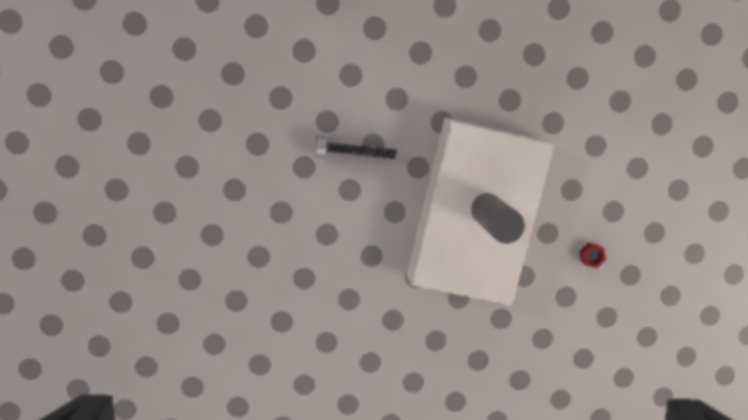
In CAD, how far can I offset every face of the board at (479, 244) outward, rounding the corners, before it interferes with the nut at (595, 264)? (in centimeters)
3 centimeters.

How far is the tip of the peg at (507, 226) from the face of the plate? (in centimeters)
3 centimeters.

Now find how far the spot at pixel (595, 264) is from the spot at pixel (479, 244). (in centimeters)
6 centimeters.

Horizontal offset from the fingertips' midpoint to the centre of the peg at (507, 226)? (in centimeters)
6 centimeters.

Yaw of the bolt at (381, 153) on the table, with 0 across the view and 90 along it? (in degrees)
6°.

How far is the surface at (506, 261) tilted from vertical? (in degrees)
90°.

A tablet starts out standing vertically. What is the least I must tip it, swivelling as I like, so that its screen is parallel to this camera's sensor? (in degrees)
78°.

